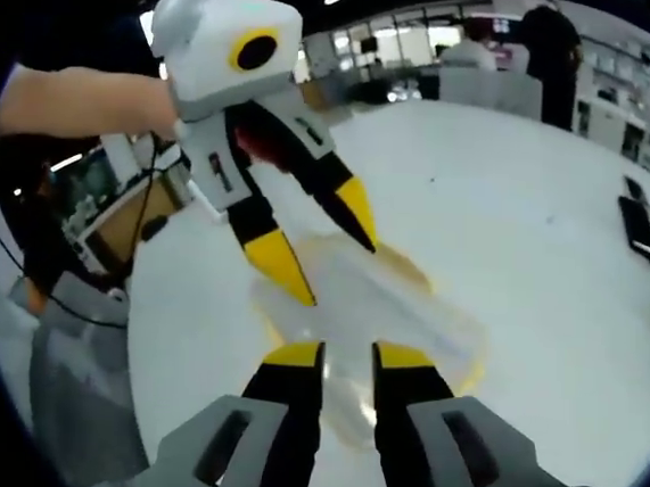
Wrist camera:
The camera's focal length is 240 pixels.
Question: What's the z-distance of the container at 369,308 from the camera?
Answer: 23.5 centimetres

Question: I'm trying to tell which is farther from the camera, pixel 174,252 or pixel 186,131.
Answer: Pixel 174,252

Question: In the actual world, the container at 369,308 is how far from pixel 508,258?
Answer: 17.1 centimetres

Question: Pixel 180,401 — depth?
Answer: 19.9 centimetres

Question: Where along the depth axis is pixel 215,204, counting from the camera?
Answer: 11.5 centimetres

